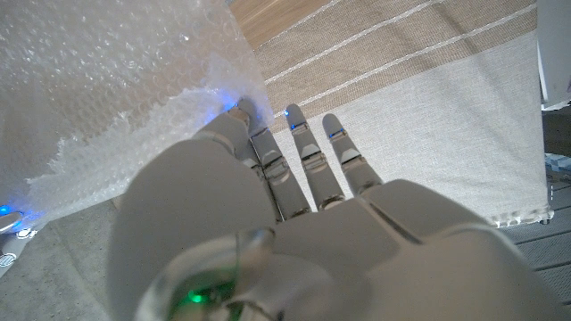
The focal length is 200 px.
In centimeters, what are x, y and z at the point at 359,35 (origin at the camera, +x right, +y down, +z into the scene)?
(23.9, -36.4, 60.2)

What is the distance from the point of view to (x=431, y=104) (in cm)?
61.7

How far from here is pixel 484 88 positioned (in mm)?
581

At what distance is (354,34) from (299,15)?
176 millimetres

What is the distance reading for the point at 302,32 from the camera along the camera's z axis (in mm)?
628

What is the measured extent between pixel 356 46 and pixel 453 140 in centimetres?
41.2

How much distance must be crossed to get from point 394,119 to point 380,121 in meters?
0.04

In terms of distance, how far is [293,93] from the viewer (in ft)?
2.23

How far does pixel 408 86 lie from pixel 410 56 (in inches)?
3.11

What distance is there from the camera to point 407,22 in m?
0.57

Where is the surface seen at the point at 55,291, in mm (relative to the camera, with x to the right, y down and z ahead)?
(-802, 410, 706)

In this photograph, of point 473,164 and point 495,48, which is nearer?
point 495,48

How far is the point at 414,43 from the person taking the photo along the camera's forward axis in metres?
0.58

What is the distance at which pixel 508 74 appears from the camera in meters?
0.56

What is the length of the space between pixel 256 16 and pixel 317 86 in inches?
10.63

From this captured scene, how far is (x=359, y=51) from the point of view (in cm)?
61.3

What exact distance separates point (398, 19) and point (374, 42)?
0.08 m

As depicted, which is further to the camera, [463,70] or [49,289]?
[49,289]

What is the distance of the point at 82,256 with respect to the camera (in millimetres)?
801

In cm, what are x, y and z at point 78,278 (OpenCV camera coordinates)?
(-78.7, 40.2, 76.8)
